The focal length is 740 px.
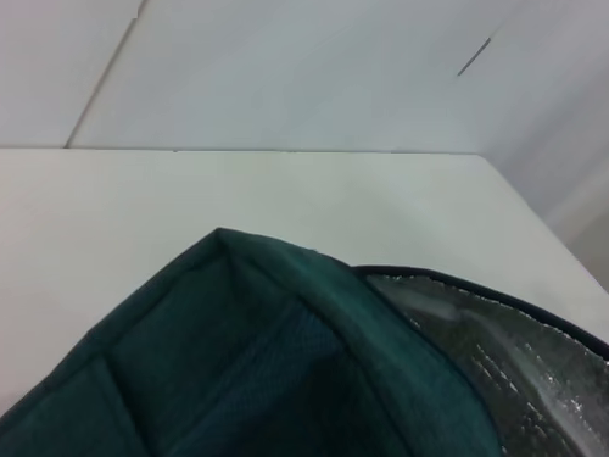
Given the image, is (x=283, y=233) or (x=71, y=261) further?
(x=283, y=233)

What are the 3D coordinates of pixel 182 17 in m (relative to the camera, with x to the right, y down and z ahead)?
(-0.072, -0.124, 0.439)

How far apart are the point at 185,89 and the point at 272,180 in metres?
0.130

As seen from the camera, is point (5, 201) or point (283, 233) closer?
point (5, 201)

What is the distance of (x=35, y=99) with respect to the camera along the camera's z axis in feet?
1.397

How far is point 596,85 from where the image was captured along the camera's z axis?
95.9 cm

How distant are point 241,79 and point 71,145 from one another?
0.126 meters

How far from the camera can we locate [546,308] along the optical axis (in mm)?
744

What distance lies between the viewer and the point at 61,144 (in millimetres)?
468

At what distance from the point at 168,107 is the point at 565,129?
70.1 centimetres

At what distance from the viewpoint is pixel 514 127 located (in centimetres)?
91.4

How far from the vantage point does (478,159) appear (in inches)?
35.93

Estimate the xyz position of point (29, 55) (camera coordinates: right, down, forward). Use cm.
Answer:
(-14.7, -9.3, 39.8)

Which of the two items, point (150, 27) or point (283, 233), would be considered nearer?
point (150, 27)

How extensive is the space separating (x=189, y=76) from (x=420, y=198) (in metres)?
0.331

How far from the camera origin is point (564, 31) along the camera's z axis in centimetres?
77.1

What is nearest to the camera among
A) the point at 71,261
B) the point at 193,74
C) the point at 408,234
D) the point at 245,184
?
the point at 71,261

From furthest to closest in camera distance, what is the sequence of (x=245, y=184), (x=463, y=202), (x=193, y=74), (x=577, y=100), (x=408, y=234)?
(x=577, y=100)
(x=463, y=202)
(x=408, y=234)
(x=245, y=184)
(x=193, y=74)

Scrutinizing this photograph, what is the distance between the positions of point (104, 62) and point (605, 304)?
0.632 m

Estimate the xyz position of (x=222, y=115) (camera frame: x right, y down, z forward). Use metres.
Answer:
(-0.060, -0.083, 0.543)

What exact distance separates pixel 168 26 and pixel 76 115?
0.262 ft

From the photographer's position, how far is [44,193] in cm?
43.8

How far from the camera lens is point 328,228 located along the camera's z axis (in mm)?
603
